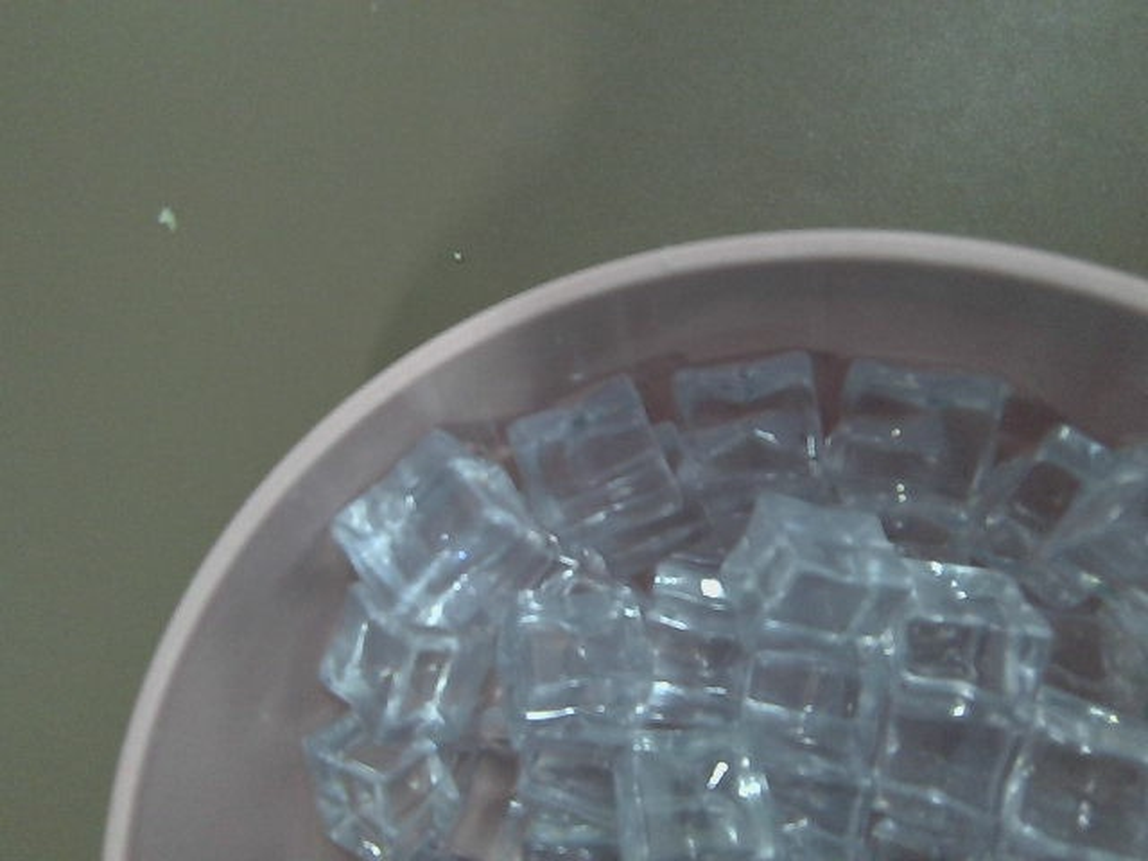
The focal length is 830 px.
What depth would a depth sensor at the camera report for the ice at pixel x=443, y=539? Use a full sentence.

The ice at pixel x=443, y=539 lies at roughly 14.4 cm from the camera.

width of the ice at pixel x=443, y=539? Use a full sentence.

The ice at pixel x=443, y=539 has a width of 3.0 cm.

